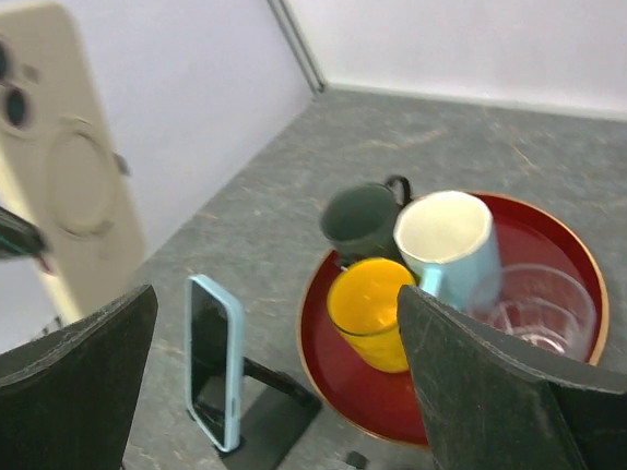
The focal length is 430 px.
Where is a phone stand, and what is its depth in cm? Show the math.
Position in the image: (273, 425)
Opposite edges: (224, 463), (288, 376)
Size in pixels = √((288 − 224)² + (463 − 376)²) = 108 px
Physical size ≈ 11.8 cm
Distance from the camera = focal length × physical size ÷ size in pixels = 430 × 11.8 ÷ 108 = 47.0 cm
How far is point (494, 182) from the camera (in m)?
0.53
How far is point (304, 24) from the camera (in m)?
0.87
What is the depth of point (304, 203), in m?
0.69
